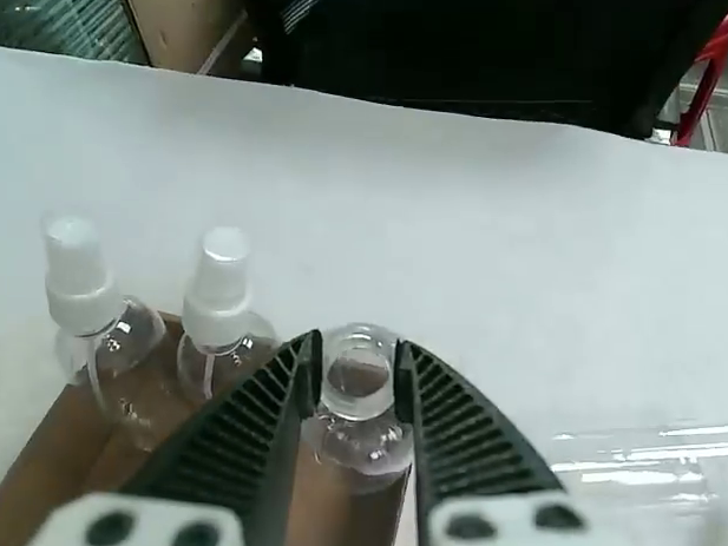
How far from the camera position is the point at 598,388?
0.278m

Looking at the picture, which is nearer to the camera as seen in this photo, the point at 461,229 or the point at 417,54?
the point at 461,229

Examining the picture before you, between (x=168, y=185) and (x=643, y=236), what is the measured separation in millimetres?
323

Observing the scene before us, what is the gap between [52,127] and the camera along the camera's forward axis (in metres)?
0.435

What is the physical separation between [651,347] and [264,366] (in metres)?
0.249

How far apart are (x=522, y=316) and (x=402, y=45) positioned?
0.316 meters

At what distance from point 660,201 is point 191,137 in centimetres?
33.8

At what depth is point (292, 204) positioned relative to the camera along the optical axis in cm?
36.4

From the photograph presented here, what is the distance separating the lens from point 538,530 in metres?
0.072

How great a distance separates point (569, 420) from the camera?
0.270 metres

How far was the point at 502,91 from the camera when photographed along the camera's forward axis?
0.512 meters

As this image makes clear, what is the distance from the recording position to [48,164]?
40.9 centimetres

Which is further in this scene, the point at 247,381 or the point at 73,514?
the point at 247,381

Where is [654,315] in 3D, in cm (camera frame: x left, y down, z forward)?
(-16.5, 2.4, 30.0)

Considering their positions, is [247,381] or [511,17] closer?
[247,381]

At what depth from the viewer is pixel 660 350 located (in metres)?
0.288

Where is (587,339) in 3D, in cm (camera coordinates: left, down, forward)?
(-12.5, 3.7, 29.4)
